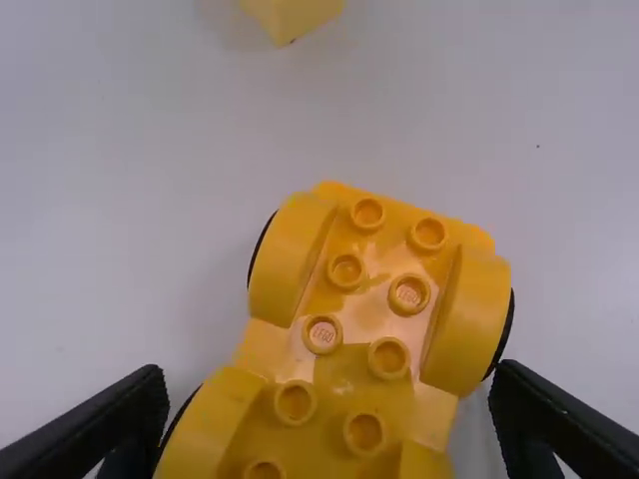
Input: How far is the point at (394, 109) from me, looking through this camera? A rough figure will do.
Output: About 0.14 meters.
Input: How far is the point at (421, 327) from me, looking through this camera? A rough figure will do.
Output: About 0.09 meters.
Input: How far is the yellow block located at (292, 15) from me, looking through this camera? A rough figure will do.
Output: About 0.14 meters.
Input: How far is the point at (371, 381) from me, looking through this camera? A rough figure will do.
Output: About 0.09 meters.
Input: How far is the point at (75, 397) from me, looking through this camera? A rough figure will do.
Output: About 0.11 meters.
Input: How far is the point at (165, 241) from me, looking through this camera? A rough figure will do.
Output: About 0.12 meters.
